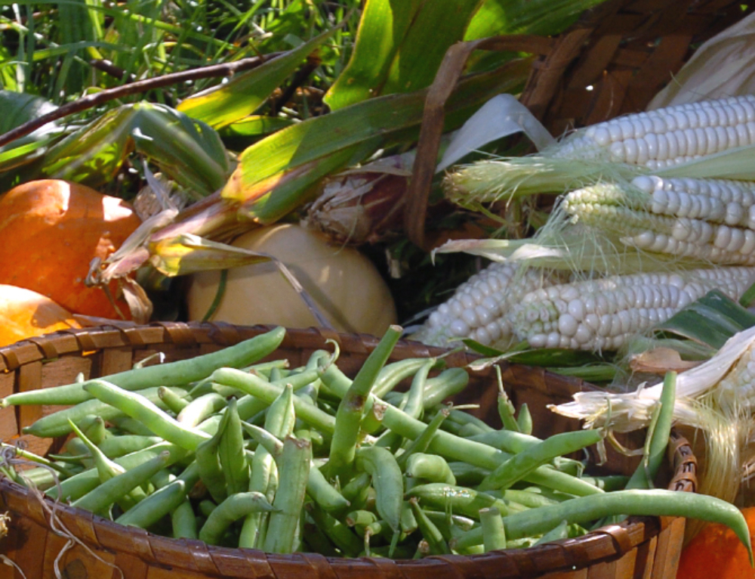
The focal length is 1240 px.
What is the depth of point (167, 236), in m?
0.828
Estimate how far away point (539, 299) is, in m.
0.745
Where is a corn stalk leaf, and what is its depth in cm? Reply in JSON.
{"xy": [348, 140], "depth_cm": 85.8}
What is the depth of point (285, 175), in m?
0.851
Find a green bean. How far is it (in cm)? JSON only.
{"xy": [481, 454], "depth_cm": 60.5}
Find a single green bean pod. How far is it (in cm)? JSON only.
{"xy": [356, 406], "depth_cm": 54.8}
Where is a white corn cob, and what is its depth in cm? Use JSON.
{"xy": [482, 306], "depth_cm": 78.3}
